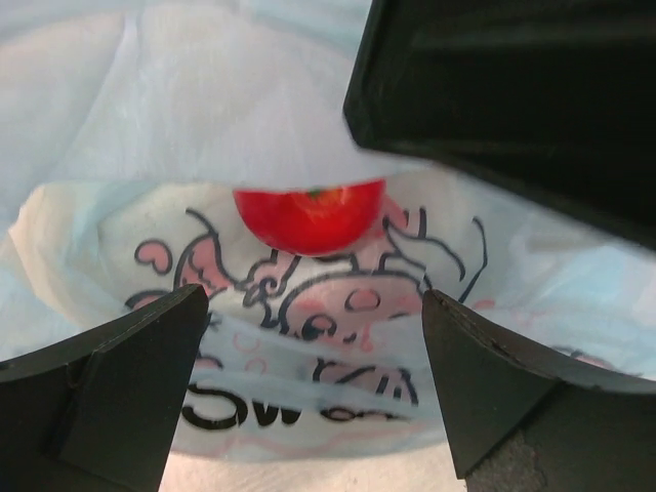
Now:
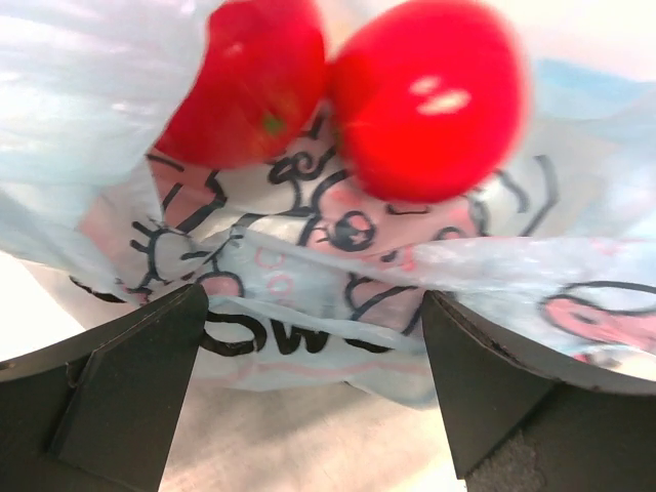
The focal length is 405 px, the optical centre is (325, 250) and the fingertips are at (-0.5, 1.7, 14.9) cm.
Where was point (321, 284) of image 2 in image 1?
[292, 367]
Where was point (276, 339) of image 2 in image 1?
[255, 413]
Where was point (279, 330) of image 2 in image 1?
[258, 405]
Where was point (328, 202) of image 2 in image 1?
[293, 311]
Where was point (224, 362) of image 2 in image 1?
[211, 436]
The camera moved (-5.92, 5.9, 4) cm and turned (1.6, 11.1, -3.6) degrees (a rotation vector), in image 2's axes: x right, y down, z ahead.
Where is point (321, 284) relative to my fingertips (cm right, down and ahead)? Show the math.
In image 1: (292, 367)
Lens distortion: small
Corrected for the turn = (292, 367) rotated by (-1.6, -11.1, 3.6) degrees = (202, 379)
Disparity in x = 202 - 321 = -119 px
Pixels from centre = 202 - 325 = -123 px
Depth = (focal length * move right - pixels from centre * move ahead) / disparity = (405 * (-5.92) - (-123) * 4) / (-119) = (-2397.6 - (-492)) / (-119) = -1905.6 / (-119) = 16.0 cm
Right of the camera = (x - centre x) * depth / focal length = (321 - 325) * 16.0 / 405 = -0.2 cm
Down from the camera = (y - centre y) * depth / focal length = (284 - 250) * 16.0 / 405 = 1.3 cm
Offset = (right, down, depth) - fingertips = (-0.2, 1.3, 16.0) - (-0.5, 1.7, 14.9) = (0.3, -0.4, 1.1) cm
Is that point where the fingertips would close? maybe
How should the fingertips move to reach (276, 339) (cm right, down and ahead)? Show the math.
In image 1: (255, 413)
Lens distortion: small
Corrected for the turn = (255, 413) rotated by (-1.6, -11.1, 3.6) degrees = (157, 429)
Disparity in x = 157 - 276 = -119 px
Pixels from centre = 157 - 325 = -168 px
Depth = (focal length * move right - pixels from centre * move ahead) / disparity = (405 * (-5.92) - (-168) * 4) / (-119) = (-2397.6 - (-672)) / (-119) = -1725.6 / (-119) = 14.5 cm
Right of the camera = (x - centre x) * depth / focal length = (276 - 325) * 14.5 / 405 = -1.8 cm
Down from the camera = (y - centre y) * depth / focal length = (339 - 250) * 14.5 / 405 = 3.2 cm
Offset = (right, down, depth) - fingertips = (-1.8, 3.2, 14.5) - (-0.5, 1.7, 14.9) = (-1.3, 1.5, -0.4) cm
Is that point where the fingertips would close? yes
